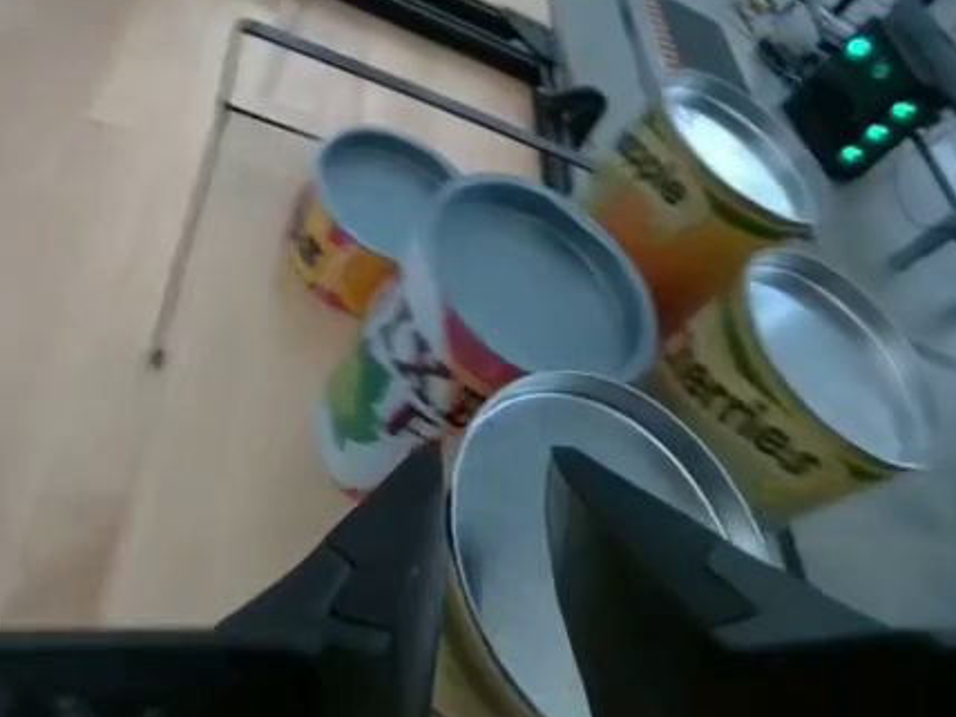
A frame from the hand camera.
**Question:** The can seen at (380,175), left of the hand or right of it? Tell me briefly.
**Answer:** I'm going with left.

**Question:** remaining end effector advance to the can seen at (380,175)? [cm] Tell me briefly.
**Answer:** Looks like 17 cm.

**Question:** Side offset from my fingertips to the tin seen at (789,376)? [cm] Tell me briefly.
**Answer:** 8 cm right.

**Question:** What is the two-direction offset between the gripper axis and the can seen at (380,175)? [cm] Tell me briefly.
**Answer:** Go 3 cm left and 3 cm up.

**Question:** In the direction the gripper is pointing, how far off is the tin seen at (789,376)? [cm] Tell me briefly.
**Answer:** Approximately 7 cm.

